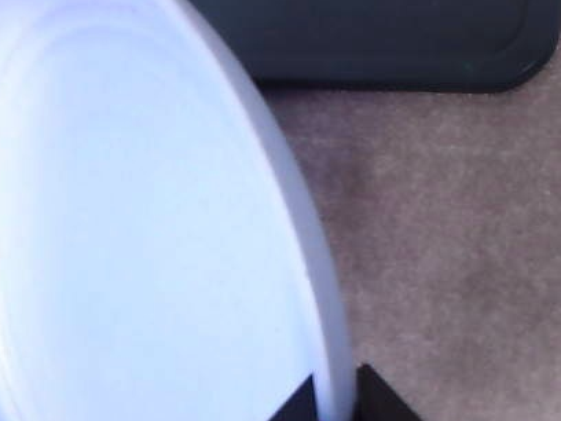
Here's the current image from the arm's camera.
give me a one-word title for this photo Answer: tabletop
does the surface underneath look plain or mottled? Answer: it looks mottled, with uneven lighter and darker patches.
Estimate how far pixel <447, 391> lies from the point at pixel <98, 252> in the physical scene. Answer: ~135 mm
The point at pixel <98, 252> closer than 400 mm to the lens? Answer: yep
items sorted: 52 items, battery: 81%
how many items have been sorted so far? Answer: 52 items have been sorted so far.
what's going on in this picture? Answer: a pale blue round plate sits close to the camera on a brownish-grey surface, with part of a dark, round-cornered object behind it and black gripper tips at the bottom edge.
